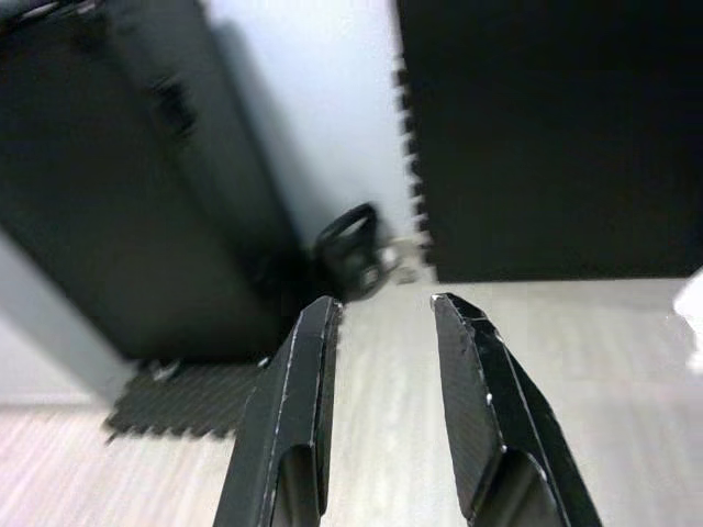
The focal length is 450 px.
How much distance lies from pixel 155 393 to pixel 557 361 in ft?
3.060

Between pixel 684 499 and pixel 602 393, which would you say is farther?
pixel 602 393

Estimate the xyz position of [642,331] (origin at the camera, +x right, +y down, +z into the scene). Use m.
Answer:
(0.609, 0.144, 0.940)

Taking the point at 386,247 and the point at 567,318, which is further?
the point at 386,247

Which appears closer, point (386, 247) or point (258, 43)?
point (258, 43)

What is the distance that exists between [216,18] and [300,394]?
101.3 centimetres

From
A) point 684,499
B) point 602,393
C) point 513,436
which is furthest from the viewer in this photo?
point 602,393

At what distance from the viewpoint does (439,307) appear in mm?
111

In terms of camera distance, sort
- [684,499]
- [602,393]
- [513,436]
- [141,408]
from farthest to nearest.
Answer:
[141,408] → [602,393] → [684,499] → [513,436]

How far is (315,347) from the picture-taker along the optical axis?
8.1 centimetres

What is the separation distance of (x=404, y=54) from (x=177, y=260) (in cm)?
58.0

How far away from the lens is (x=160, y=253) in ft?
2.869

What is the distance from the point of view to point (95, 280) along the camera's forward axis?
3.085 feet

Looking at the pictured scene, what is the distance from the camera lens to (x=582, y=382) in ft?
2.927

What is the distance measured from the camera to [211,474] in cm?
93.5

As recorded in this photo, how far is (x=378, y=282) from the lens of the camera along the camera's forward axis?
47.19 inches

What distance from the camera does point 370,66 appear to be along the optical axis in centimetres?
92.1

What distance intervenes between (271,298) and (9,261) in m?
0.534

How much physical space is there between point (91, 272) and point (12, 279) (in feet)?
0.509

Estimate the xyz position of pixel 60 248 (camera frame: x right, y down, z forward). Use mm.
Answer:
(-591, -29, 894)

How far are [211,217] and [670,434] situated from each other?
92.8cm

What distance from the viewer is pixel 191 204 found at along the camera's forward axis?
0.816 meters

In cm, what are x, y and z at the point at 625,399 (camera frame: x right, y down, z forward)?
(52.1, 26.2, 85.4)
